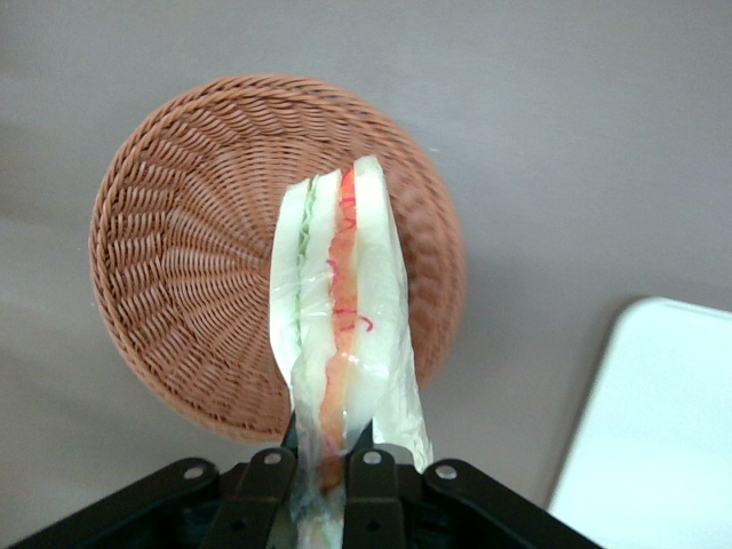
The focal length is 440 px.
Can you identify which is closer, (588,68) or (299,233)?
(299,233)

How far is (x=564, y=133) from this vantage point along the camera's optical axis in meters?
0.355

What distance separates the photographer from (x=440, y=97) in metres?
0.355

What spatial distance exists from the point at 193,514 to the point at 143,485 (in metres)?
0.014

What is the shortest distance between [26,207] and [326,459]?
1.374 ft

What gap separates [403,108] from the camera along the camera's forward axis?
0.358 meters

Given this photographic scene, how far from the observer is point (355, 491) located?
0.100 m

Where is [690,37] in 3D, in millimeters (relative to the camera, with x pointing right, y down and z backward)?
(243, -184, -335)

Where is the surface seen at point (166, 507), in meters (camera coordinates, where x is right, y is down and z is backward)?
(-0.045, 0.050, -0.097)

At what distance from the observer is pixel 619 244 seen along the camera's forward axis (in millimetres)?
372

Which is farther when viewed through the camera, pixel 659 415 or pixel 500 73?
pixel 659 415

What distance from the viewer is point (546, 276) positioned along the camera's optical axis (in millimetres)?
382

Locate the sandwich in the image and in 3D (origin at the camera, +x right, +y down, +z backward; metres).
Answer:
(341, 300), at (-0.010, 0.007, -0.153)

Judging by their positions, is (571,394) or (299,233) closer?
(299,233)

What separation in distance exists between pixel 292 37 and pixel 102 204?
198 millimetres

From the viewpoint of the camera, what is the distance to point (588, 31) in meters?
0.338

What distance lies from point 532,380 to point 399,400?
11.73 inches

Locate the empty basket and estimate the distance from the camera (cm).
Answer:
(196, 253), 38.3 cm

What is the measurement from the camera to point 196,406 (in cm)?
37.7
